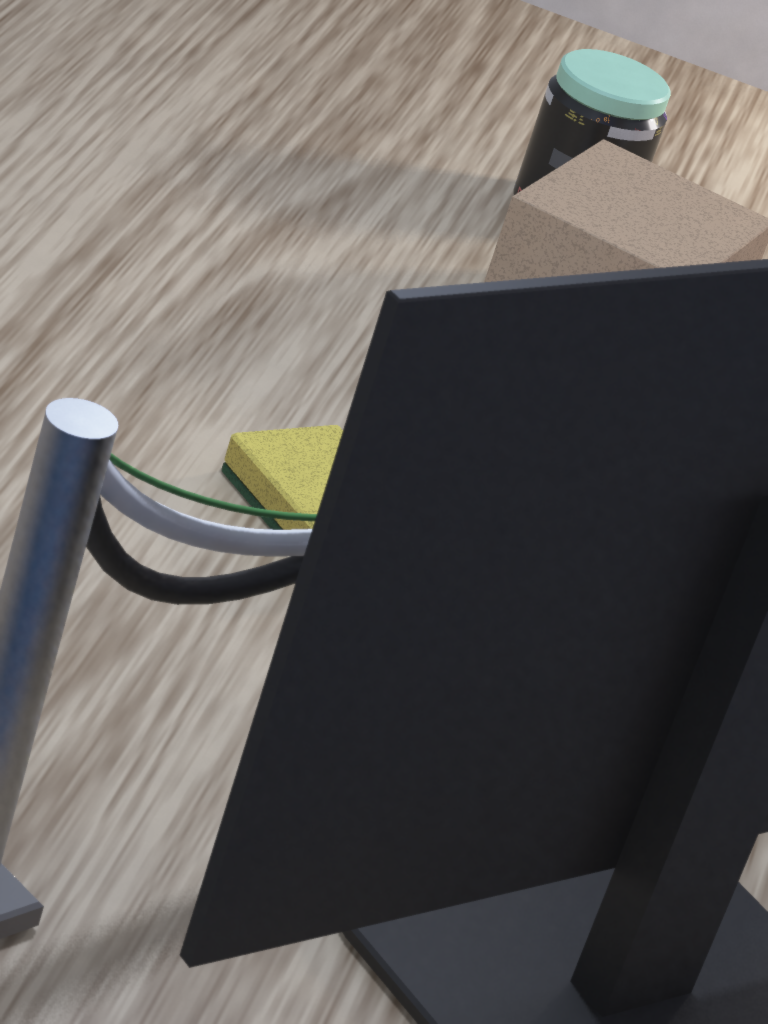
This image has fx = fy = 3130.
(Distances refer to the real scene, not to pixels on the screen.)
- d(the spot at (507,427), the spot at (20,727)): 0.27 meters
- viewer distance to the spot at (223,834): 1.24 meters
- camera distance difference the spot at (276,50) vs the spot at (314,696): 1.06 meters
